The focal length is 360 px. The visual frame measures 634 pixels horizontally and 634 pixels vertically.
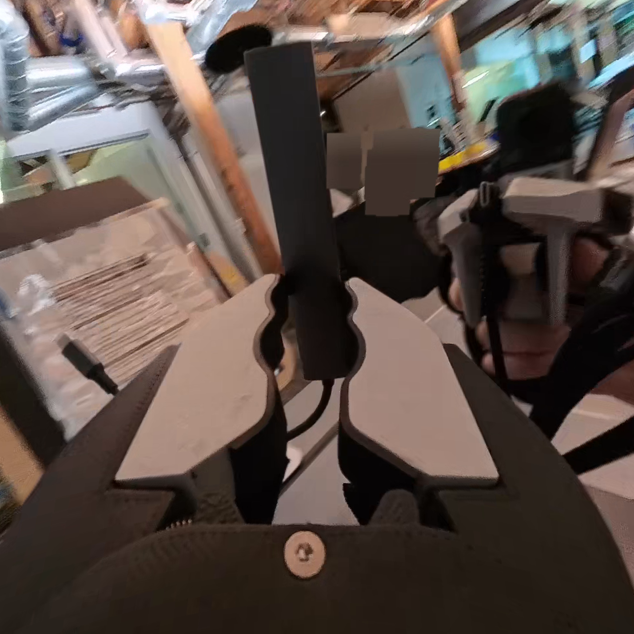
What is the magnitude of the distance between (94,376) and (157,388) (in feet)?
1.229

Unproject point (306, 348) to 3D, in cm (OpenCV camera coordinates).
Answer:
(-0.4, 1.2, 14.2)

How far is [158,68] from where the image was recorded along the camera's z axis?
2.868 m

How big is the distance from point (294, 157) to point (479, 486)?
10.5cm

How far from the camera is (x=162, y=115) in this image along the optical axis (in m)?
4.170

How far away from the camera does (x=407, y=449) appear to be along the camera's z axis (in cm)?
6.9

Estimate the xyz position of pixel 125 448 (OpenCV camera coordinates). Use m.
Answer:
(-0.036, 0.025, 0.069)

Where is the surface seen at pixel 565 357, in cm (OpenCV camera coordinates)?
(8.6, 1.4, 12.4)

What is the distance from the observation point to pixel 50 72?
8.819 feet

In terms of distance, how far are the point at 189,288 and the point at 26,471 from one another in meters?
0.264

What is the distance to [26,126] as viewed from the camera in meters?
2.716

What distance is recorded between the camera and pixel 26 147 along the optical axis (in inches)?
124.42

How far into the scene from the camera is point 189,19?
8.494 ft

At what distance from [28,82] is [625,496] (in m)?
3.506

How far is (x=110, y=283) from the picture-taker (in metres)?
0.453

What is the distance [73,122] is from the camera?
339.3 centimetres

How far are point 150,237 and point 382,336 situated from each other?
0.481 metres

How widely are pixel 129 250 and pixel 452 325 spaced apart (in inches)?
23.12
